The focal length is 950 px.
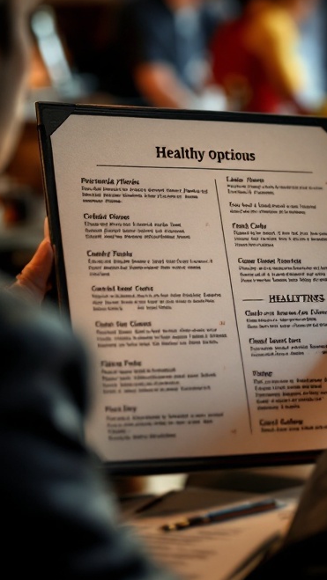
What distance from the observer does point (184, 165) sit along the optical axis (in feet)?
3.32

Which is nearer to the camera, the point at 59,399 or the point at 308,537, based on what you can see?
the point at 59,399

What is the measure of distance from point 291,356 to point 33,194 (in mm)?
2570

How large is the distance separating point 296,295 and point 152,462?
0.79 feet

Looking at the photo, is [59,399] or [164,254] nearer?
[59,399]

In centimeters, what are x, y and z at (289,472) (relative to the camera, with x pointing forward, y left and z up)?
(103, -14, -20)

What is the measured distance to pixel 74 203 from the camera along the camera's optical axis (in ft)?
3.14

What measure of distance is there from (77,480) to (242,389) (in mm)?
460

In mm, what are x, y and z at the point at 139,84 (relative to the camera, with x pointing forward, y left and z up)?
(5014, 124, 1080)

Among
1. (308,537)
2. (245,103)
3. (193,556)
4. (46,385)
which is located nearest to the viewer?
(46,385)

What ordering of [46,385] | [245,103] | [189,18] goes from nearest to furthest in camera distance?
1. [46,385]
2. [245,103]
3. [189,18]

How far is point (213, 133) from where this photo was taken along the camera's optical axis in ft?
3.40

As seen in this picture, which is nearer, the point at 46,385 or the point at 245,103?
the point at 46,385

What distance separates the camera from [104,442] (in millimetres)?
893

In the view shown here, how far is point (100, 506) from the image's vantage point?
51cm

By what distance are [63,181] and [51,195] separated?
2cm

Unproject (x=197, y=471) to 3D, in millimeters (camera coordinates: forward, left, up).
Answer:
(914, -33, -177)

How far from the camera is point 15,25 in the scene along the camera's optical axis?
2.24 feet

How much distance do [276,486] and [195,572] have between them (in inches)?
9.8

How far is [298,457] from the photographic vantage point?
95cm

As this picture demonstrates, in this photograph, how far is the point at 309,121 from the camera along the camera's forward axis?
1076 millimetres

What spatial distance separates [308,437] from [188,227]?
251 mm

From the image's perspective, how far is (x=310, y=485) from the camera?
27.7 inches
